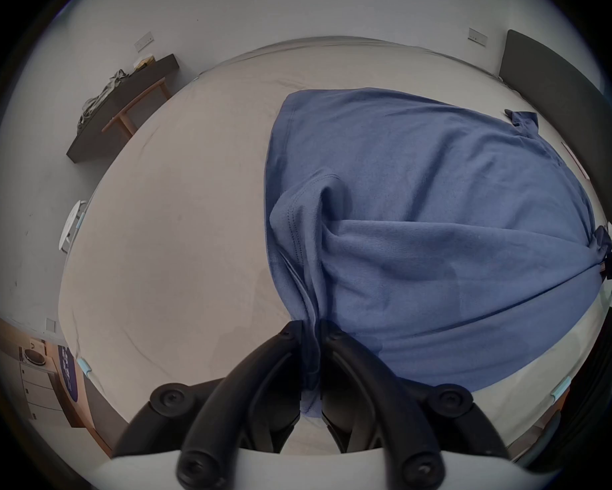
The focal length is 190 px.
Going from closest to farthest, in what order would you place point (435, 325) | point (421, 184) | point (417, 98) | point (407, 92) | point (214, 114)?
point (435, 325) < point (421, 184) < point (417, 98) < point (407, 92) < point (214, 114)

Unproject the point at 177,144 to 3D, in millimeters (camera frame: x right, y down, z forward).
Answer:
(-211, -163, 235)

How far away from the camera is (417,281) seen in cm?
13.7

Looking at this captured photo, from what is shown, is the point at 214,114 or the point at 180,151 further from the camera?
the point at 214,114

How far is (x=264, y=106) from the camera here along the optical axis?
0.233m

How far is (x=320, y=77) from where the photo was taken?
27.2 centimetres

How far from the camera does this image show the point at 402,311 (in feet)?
0.431

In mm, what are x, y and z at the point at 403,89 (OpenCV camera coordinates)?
(167, -269, 223)

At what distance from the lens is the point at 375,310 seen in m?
0.136

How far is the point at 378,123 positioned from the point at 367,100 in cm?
5.3

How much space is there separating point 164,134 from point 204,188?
0.286 metres

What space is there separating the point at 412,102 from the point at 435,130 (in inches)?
2.53

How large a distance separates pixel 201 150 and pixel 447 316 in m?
0.328

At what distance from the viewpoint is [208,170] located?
182mm

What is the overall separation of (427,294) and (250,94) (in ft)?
1.340

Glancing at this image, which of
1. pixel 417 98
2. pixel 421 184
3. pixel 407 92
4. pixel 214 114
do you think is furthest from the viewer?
pixel 214 114

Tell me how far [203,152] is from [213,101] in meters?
0.229

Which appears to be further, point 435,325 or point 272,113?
point 272,113

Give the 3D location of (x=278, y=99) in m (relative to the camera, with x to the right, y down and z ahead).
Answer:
(-0.045, -0.229, 0.238)

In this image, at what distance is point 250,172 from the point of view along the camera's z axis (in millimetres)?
171

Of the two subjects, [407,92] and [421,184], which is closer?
[421,184]

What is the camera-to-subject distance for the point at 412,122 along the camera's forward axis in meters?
0.185

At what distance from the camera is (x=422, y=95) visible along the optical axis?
212mm
